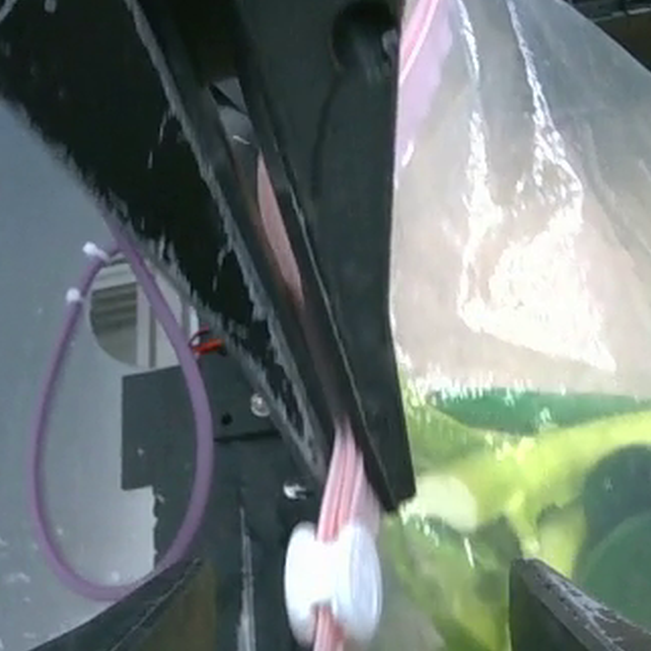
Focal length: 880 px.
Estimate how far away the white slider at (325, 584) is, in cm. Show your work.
True size ≈ 1.4 cm
Edges: (284, 584), (382, 584)
Apparent size = 382 - 284 = 98 px
Distance from the camera = focal length · true size / apparent size = 880 · 1.4 / 98 = 12.6 cm
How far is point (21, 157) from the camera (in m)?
0.576
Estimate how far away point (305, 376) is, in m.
0.124
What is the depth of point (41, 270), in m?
0.534
